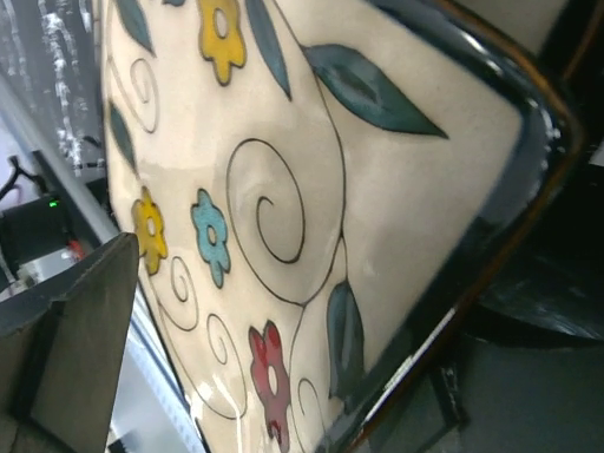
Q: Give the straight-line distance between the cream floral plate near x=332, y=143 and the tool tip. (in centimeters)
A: Looks like 5.4 cm.
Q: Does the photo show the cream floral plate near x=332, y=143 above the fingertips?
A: Yes.
